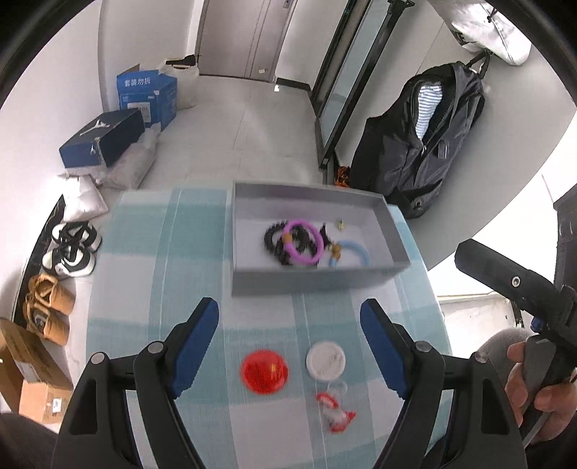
Determine whether the checked tablecloth seen at <152, 260> is positioned at a distance of less than 0.1 m from the camera. Reply YES or NO.
NO
I need to know if the grey tray seen at <307, 283> is closer than 0.09 m to the camera. Reply YES or NO.
NO
how far away is the round white cap seen at <325, 361> from the camera in this shot
In metres, please.
approx. 0.199 m
Find the distance between point <208, 283> and the camera. In metres, please.
approx. 0.212 m
Which of these is closer to the viewer: the round red cap seen at <265, 370> or point <424, 183>?
the round red cap seen at <265, 370>
Is point <104, 271> less than 0.37 m away from where the picture was taken? Reply YES or NO.
YES
What distance is point <194, 143> from the camera at in metres?
approx. 0.987 m
